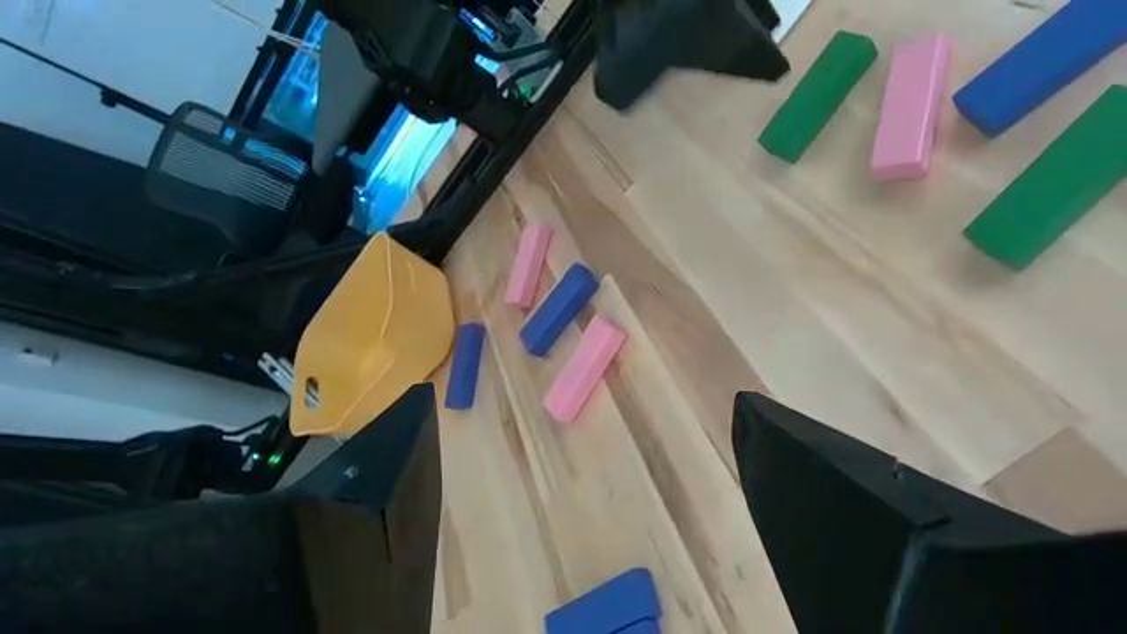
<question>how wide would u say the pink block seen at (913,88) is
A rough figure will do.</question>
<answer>26 millimeters</answer>
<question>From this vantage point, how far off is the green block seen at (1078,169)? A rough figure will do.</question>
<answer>222 millimeters</answer>
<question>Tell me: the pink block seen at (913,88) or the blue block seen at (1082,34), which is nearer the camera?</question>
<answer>the blue block</answer>
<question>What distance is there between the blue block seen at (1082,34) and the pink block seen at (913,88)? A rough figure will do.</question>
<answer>63 millimeters</answer>
